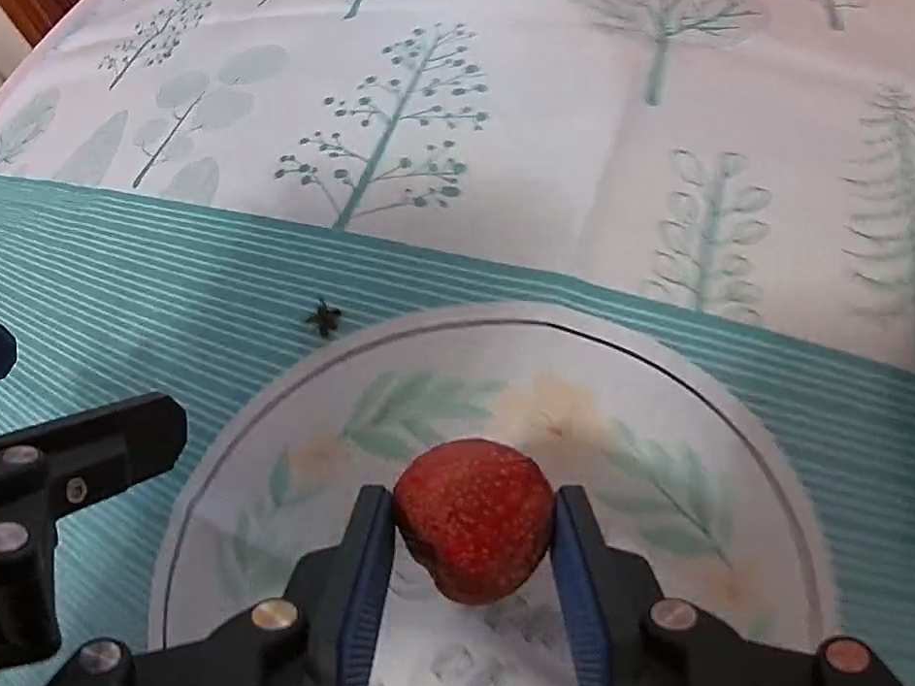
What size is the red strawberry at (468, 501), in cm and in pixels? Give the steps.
Physical size ~ 3.3 cm
Opposite edges: (428, 450), (527, 578)
Size in pixels = sqrt((527 - 428)**2 + (578 - 450)**2) = 162 px
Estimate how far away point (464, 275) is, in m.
0.192
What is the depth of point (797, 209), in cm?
18.1
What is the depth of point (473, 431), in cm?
16.8
